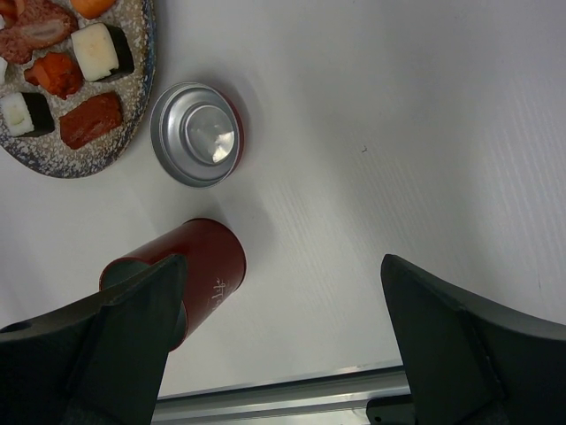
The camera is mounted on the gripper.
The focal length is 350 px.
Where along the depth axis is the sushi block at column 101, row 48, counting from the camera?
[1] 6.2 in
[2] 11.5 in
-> 2
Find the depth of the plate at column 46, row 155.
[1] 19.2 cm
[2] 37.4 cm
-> 2
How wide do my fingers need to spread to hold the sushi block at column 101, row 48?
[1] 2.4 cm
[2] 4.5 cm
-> 2
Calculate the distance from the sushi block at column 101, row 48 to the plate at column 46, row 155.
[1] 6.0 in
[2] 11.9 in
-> 1
